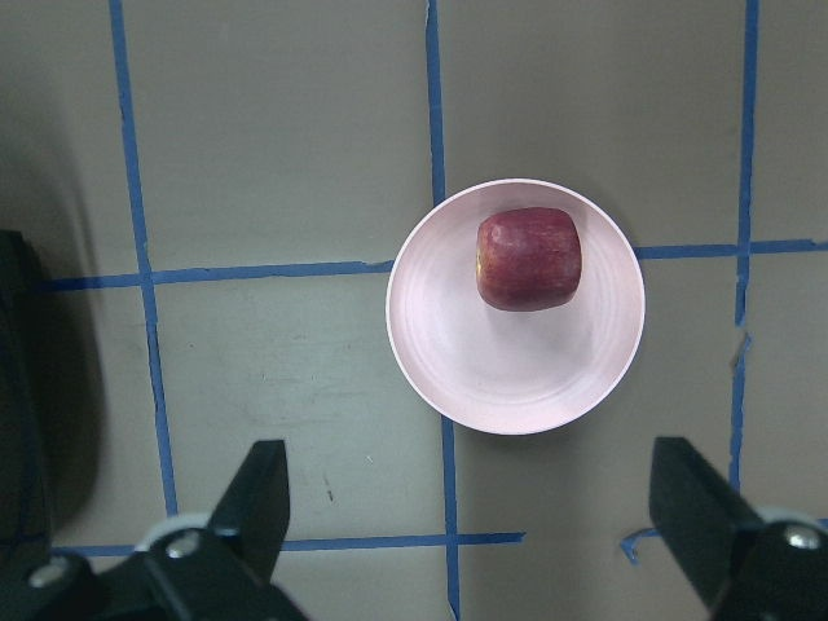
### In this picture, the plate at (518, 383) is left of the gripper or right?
Right.

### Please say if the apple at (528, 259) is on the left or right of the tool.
Right.

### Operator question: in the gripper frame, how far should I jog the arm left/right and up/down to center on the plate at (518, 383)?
Right by 5.7 cm and down by 8.9 cm.

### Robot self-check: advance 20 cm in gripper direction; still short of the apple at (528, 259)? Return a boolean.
True

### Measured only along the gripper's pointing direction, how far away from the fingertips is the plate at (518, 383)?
31.9 cm.

